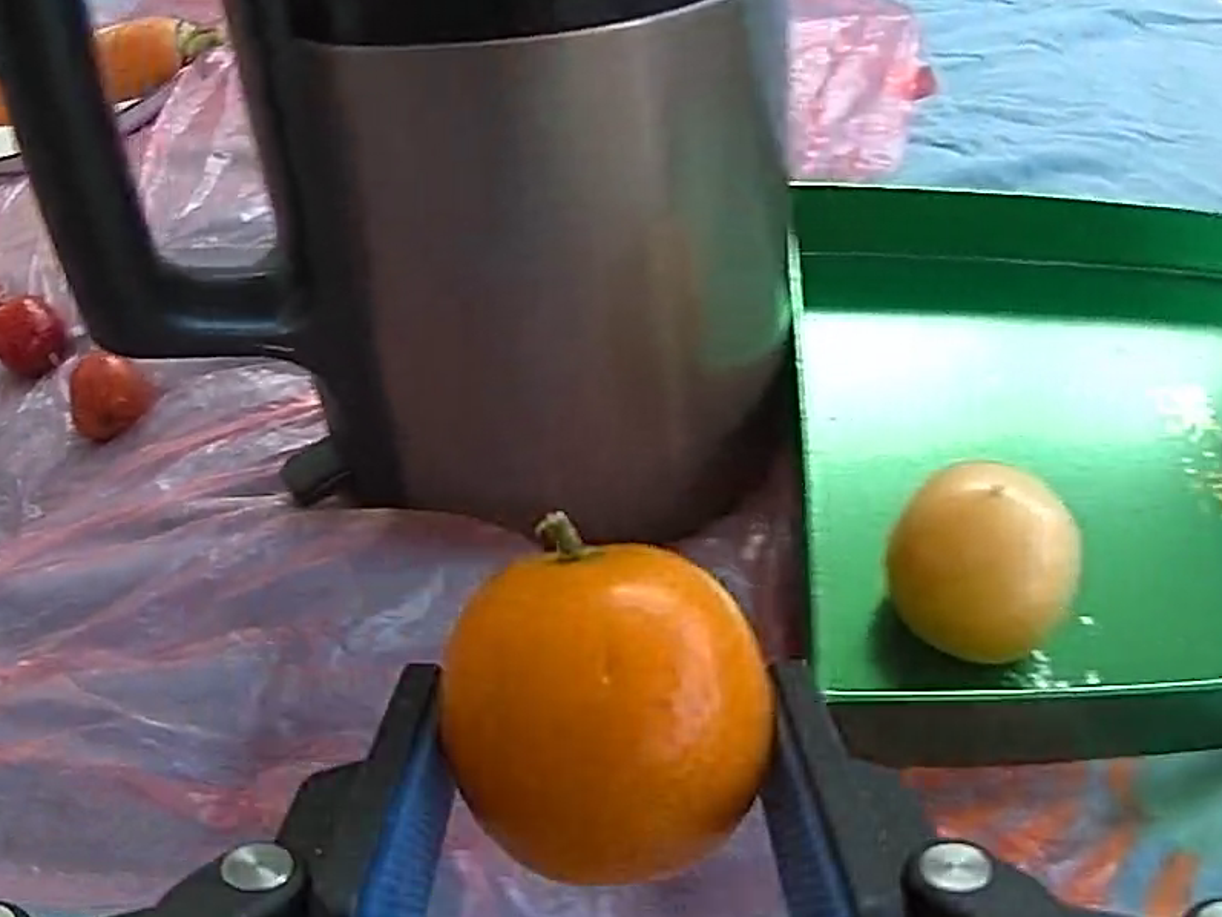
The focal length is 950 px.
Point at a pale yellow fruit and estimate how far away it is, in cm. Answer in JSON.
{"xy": [985, 558], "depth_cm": 21.3}
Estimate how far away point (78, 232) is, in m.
0.182
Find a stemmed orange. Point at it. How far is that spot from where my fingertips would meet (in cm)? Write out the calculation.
Where the fingertips would meet: pixel (609, 702), depth ≈ 12.9 cm
Stemmed orange: pixel (609, 712), depth ≈ 9.5 cm
Ahead = object depth - fingertip depth = 9.5 - 12.9 = -3.4 cm
Right of the fingertips ≈ 0.0 cm
Down from the fingertips ≈ -0.9 cm
Total distance = √(ahead² + right² + down²) = √((-3.4)² + 0.0² + (-0.9)²) = 3.5 cm
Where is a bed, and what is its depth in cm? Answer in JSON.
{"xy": [1169, 60], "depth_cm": 51.1}
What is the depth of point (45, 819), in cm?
20.9
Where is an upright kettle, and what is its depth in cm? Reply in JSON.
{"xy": [540, 106], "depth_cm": 17.8}
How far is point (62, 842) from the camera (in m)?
0.205
